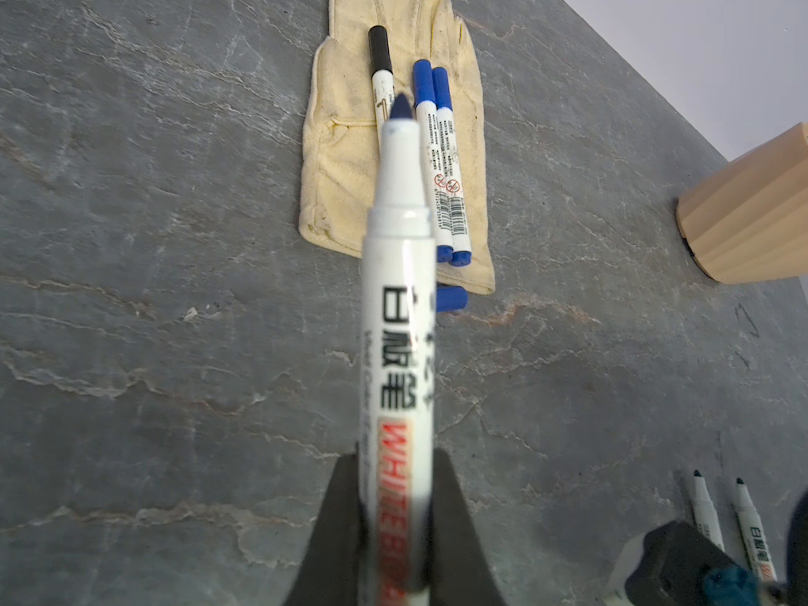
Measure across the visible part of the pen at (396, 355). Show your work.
Actual size ≈ 1.1 cm
Edges: (360, 355), (433, 356)
Apparent size = sqrt((433 - 360)^2 + (356 - 355)^2) = 73 px
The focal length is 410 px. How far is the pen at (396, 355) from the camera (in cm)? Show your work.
Distance = focal length * actual size / apparent size = 410 * 1.1 / 73 = 6.2 cm
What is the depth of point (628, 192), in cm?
42.3
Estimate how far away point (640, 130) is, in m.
0.50
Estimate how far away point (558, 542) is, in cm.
22.9
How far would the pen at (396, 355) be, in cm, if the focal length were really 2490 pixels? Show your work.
Distance = focal length * actual size / apparent size = 2490 * 1.1 / 73 = 37.5 cm
